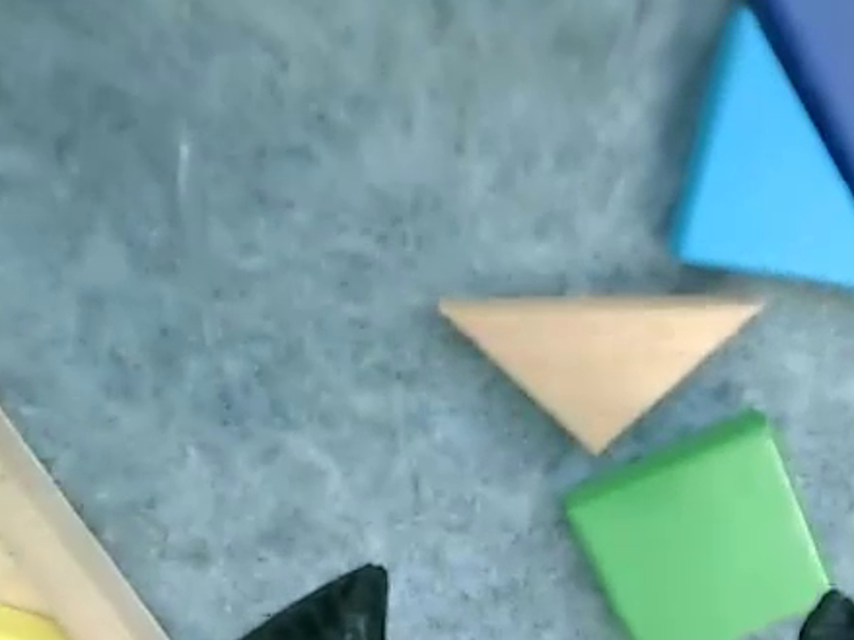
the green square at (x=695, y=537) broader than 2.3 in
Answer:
Nope
